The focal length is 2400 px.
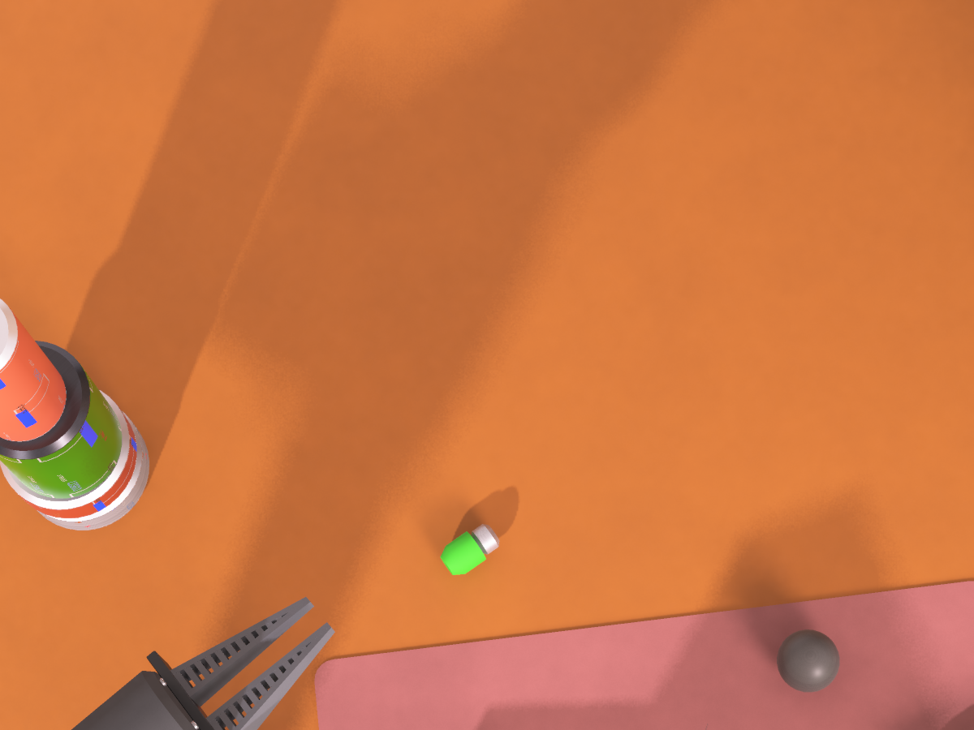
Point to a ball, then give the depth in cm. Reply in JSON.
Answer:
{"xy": [808, 660], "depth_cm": 150.9}

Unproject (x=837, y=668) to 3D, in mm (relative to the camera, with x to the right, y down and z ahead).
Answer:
(222, 192, 1519)

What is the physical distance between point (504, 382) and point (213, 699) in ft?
0.933

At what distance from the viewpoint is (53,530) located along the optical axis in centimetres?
159.6

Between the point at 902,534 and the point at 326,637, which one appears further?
the point at 902,534

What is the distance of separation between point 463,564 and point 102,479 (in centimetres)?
23.8

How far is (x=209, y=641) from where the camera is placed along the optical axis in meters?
1.570

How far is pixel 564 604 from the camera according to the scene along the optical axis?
156.7 centimetres

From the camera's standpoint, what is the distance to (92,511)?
1.552 m

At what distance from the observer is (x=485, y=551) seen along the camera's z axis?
1564mm

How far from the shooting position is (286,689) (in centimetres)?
126.8

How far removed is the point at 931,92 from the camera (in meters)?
1.658

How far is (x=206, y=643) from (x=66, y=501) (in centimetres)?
13.4

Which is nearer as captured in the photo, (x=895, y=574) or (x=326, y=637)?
(x=326, y=637)

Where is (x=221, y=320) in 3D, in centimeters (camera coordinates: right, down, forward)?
(-18.0, -3.0, 163.3)

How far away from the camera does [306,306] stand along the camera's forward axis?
5.359ft

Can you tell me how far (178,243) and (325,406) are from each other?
0.516ft

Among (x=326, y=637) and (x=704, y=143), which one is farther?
(x=704, y=143)
